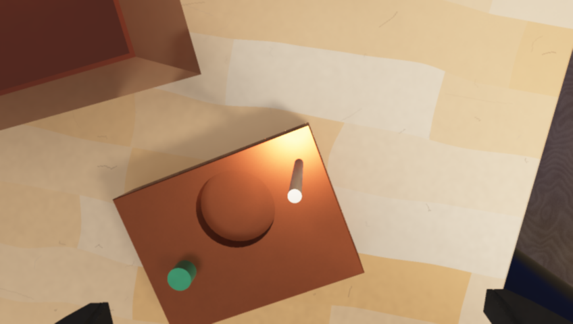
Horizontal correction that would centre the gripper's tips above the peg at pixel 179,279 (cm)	7
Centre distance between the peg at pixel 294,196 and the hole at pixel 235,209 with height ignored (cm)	4
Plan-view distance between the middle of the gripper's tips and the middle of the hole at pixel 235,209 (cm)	3
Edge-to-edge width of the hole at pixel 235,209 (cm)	4
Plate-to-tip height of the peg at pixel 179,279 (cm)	1
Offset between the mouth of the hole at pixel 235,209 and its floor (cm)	1
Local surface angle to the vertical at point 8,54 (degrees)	90
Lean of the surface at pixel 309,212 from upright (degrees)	90
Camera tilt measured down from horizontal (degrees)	81
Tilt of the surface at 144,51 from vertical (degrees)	0
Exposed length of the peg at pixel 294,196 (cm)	7
